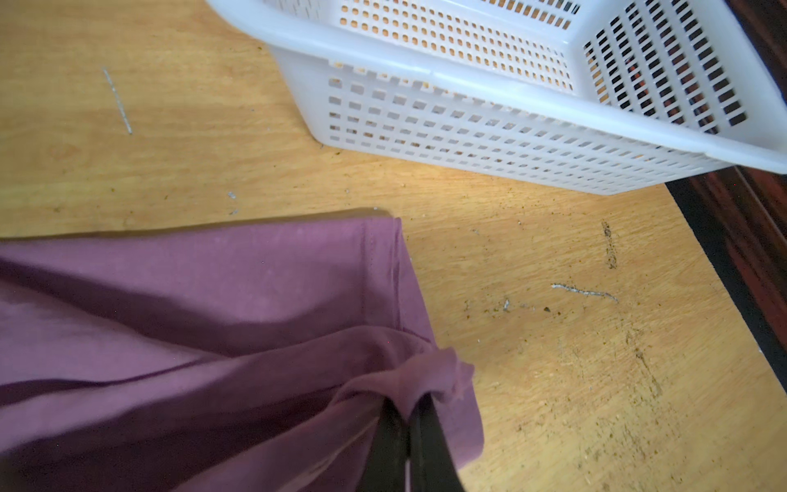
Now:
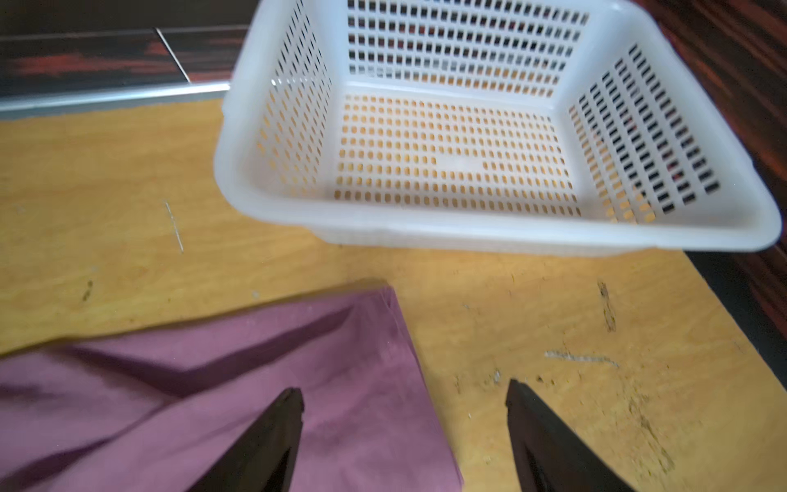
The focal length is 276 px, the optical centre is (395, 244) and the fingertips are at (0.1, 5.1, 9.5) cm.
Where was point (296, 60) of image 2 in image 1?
out of view
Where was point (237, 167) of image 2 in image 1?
out of view
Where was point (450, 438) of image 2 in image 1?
[459, 363]
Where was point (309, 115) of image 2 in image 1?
out of view
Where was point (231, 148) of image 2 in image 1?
out of view
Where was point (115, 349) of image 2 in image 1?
[22, 256]
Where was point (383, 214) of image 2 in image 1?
[427, 61]
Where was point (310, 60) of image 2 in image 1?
out of view
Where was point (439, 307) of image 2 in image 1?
[447, 231]
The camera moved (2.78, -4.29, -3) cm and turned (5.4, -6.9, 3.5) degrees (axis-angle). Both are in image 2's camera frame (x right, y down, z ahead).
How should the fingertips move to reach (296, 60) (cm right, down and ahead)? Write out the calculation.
Match in image 1: out of view, so can't triangulate
Estimated depth ≈ 22.2 cm
Right of the camera ≈ -7.9 cm
Down from the camera ≈ -13.8 cm
Offset = (right, down, depth) - fingertips = (-7.9, -13.8, 22.2) - (0.1, 5.1, 9.5) = (-8.0, -18.9, 12.7) cm
Between the fingers? no
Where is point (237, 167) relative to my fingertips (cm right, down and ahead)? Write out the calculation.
Match in image 1: out of view, so can't triangulate
Estimated depth ≈ 14.3 cm
Right of the camera ≈ -8.2 cm
Down from the camera ≈ -3.8 cm
Offset = (right, down, depth) - fingertips = (-8.2, -3.8, 14.3) - (0.1, 5.1, 9.5) = (-8.3, -8.9, 4.8) cm
Between the fingers? no
